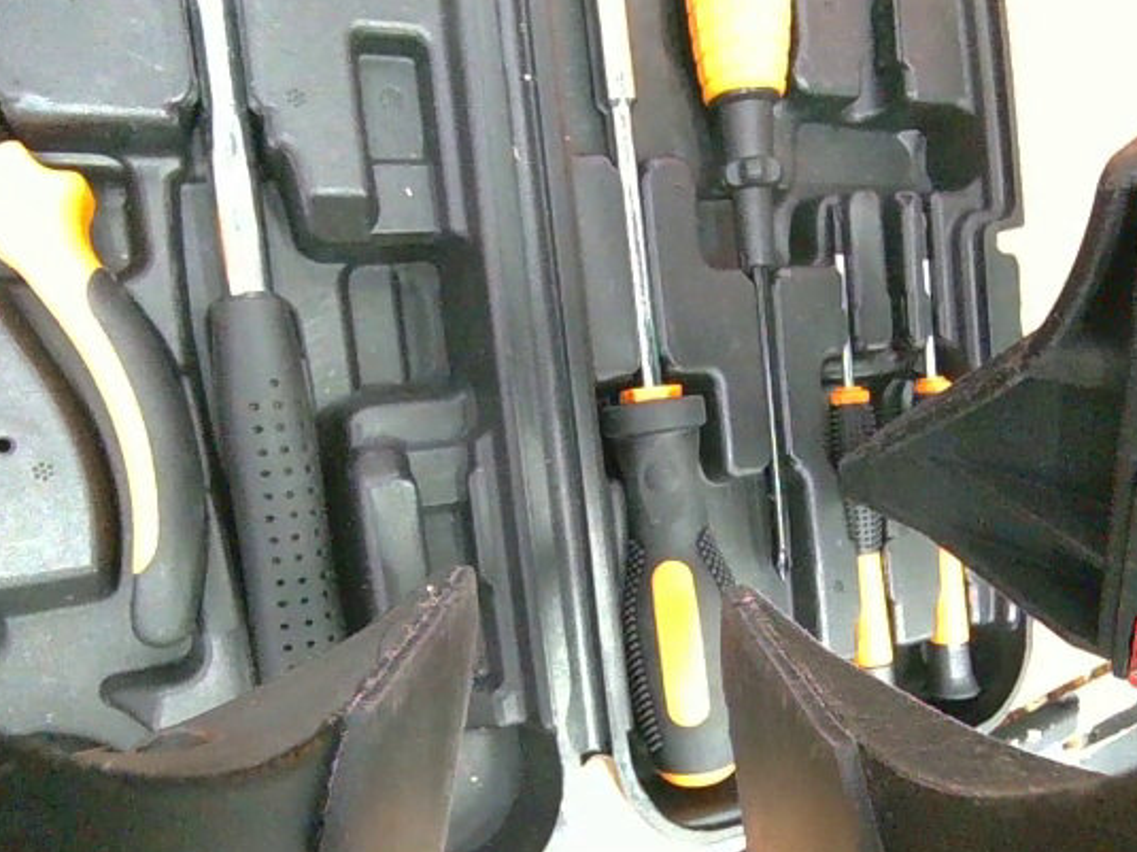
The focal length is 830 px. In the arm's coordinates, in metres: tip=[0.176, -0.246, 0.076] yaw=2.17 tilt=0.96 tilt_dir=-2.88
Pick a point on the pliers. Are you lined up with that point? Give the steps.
Pliers: pixel (30, 207)
Where the gripper would land, going straight down: (523, 580)
Error right in the picture ≈ -0.093 m
Error up in the picture ≈ 0.067 m
Picture right, in the arm's axes = (cos(yaw), sin(yaw)) = (cos(2.17), sin(2.17)) = (-0.564, 0.826)
Picture up, in the arm's axes = (-sin(yaw), cos(yaw)) = (-0.826, -0.564)
Move = error right * picture right + error up * picture up = -0.093 * (-0.564, 0.826) + 0.067 * (-0.826, -0.564) = (-0.003, -0.115) m
New position = tip + move = (0.176, -0.246) + (-0.003, -0.115) = (0.173, -0.361) m
Distance to move = sqrt((-0.003)^2 + (-0.115)^2) = 0.115 m
Lined up (within 0.02 m)? 0.115 >= 0.02, so no
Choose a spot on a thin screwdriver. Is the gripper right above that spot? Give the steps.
Thin screwdriver: pixel (679, 574)
Where the gripper would land, going straight down: (523, 580)
Error right in the picture ≈ 0.038 m
Error up in the picture ≈ 0.001 m
Picture right, in the arm's axes = (cos(yaw), sin(yaw)) = (cos(2.17), sin(2.17)) = (-0.564, 0.826)
Picture up, in the arm's axes = (-sin(yaw), cos(yaw)) = (-0.826, -0.564)
Move = error right * picture right + error up * picture up = 0.038 * (-0.564, 0.826) + 0.001 * (-0.826, -0.564) = (-0.022, 0.031) m
New position = tip + move = (0.176, -0.246) + (-0.022, 0.031) = (0.154, -0.215) m
Distance to move = sqrt((-0.022)^2 + 0.031^2) = 0.038 m
Lined up (within 0.02 m)? 0.038 >= 0.02, so no
